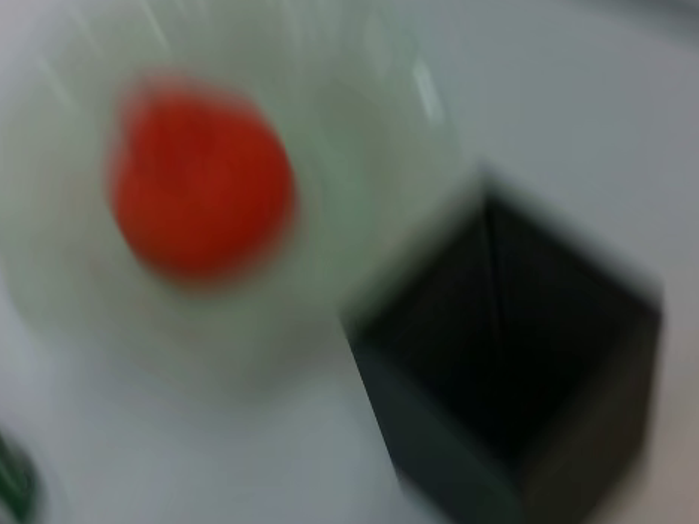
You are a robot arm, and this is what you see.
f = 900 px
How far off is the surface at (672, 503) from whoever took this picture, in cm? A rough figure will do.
~33 centimeters.

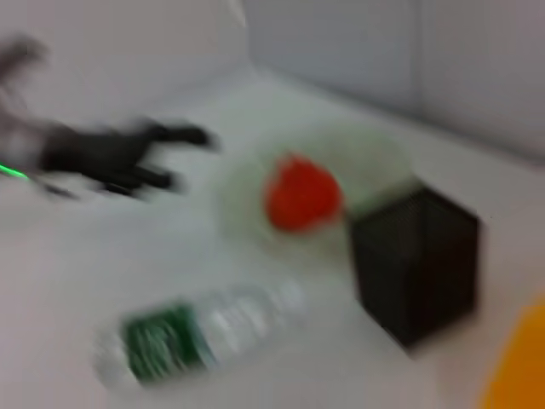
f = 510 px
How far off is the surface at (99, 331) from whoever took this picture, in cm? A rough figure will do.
~51 centimeters.

